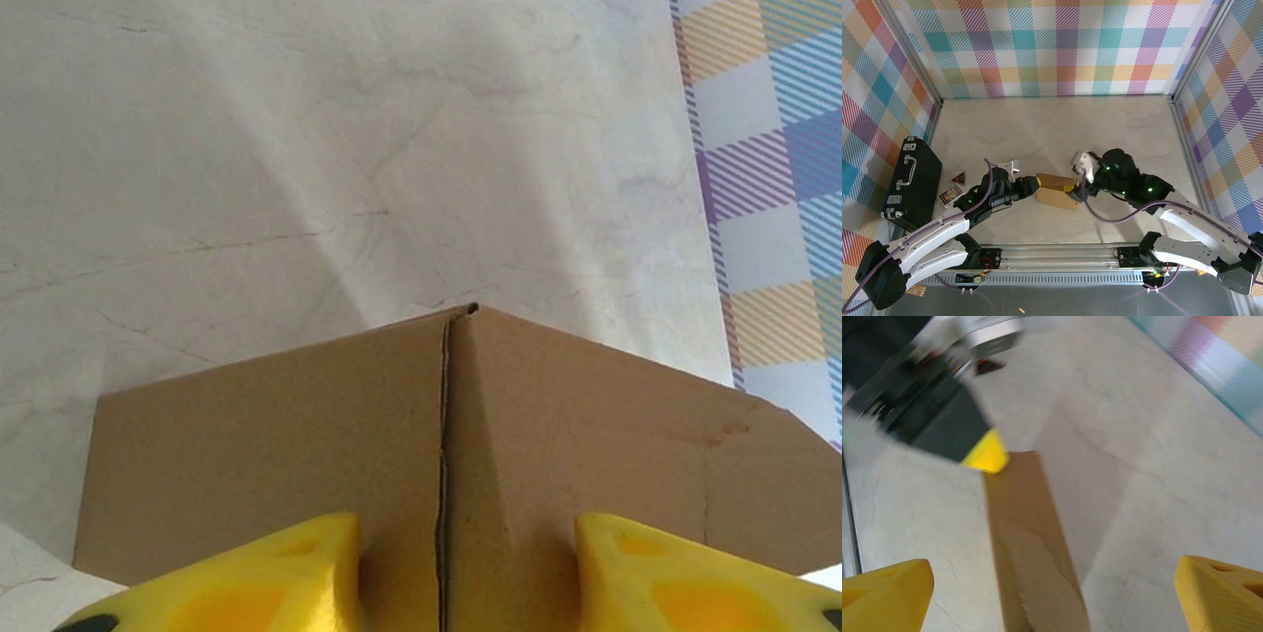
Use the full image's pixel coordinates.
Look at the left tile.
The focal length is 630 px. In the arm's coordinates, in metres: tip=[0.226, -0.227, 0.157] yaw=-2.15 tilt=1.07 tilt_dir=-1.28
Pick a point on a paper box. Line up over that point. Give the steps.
Paper box: at (244, 455)
Spot straight below the gripper: (464, 548)
Offset right in the picture ≈ -0.006 m
Offset up in the picture ≈ 0.015 m
Picture right, in the arm's axes = (cos(yaw), sin(yaw)) = (cos(-2.15), sin(-2.15)) = (-0.547, -0.837)
Picture up, in the arm's axes = (-sin(yaw), cos(yaw)) = (0.837, -0.547)
Move = offset right × picture right + offset up × picture up = -0.006 × (-0.547, -0.837) + 0.015 × (0.837, -0.547) = (0.016, -0.003) m
Target = tip + move = (0.226, -0.227) + (0.016, -0.003) = (0.242, -0.230) m
Length of the move = √(0.016² + (-0.003)²) = 0.016 m
Lined up already (within 0.02 m)? 0.016 < 0.02, so yes
